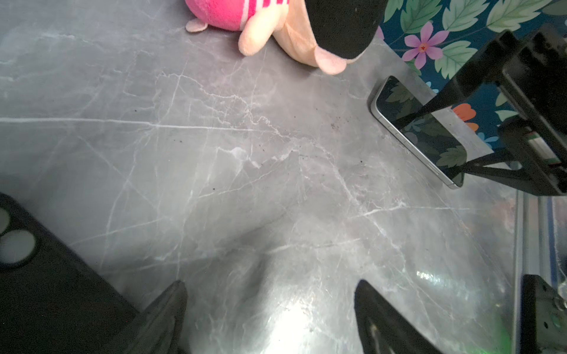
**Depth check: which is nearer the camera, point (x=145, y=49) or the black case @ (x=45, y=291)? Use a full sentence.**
When point (x=145, y=49) and the black case @ (x=45, y=291) are compared by distance to the camera, the closer is the black case @ (x=45, y=291).

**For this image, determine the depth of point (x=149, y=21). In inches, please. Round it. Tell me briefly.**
Along the camera's viewing axis, point (x=149, y=21) is 7 in out.

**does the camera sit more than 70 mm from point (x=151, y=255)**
yes

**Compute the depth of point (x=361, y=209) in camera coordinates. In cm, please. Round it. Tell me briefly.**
In camera coordinates, point (x=361, y=209) has a depth of 19 cm.

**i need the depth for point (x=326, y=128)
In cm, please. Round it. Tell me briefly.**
The range from the camera to point (x=326, y=128) is 21 cm.

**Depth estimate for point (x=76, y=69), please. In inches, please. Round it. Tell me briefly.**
The distance between the lens and point (x=76, y=69) is 6 in.

